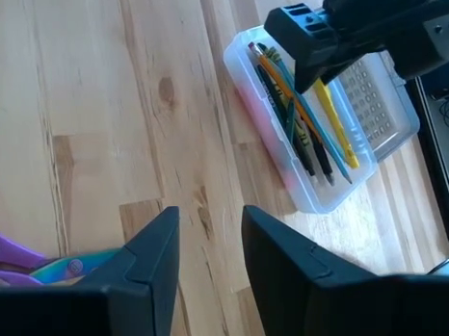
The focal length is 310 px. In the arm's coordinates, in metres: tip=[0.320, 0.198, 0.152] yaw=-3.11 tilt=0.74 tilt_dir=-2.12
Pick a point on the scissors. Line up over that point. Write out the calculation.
Scissors: at (0, 250)
Going straight down, the gripper lands at: (104, 231)
Error right in the image ≈ -0.072 m
Error up in the image ≈ -0.015 m
Image right, in the arm's axes = (cos(yaw), sin(yaw)) = (cos(-3.11), sin(-3.11)) = (-1.000, -0.032)
Image up, in the arm's axes = (-sin(yaw), cos(yaw)) = (0.032, -1.000)
Move = error right · image right + error up · image up = -0.072 · (-1.000, -0.032) + (-0.015) · (0.032, -1.000) = (0.072, 0.017) m
Goal = tip + move = (0.320, 0.198) + (0.072, 0.017) = (0.392, 0.215) m
Distance to move = √(0.072² + 0.017²) = 0.074 m
Lined up before moving (within 0.02 m)? 0.074 ≥ 0.02, so no
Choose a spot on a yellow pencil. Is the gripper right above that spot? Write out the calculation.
Yellow pencil: at (324, 95)
Going straight down, the gripper lands at: (104, 231)
Error right in the image ≈ 0.246 m
Error up in the image ≈ 0.161 m
Image right, in the arm's axes = (cos(yaw), sin(yaw)) = (cos(-3.11), sin(-3.11)) = (-1.000, -0.032)
Image up, in the arm's axes = (-sin(yaw), cos(yaw)) = (0.032, -1.000)
Move = error right · image right + error up · image up = 0.246 · (-1.000, -0.032) + 0.161 · (0.032, -1.000) = (-0.241, -0.169) m
Goal = tip + move = (0.320, 0.198) + (-0.241, -0.169) = (0.079, 0.029) m
Distance to move = √((-0.241)² + (-0.169)²) = 0.294 m
Lined up (within 0.02 m)? 0.294 ≥ 0.02, so no
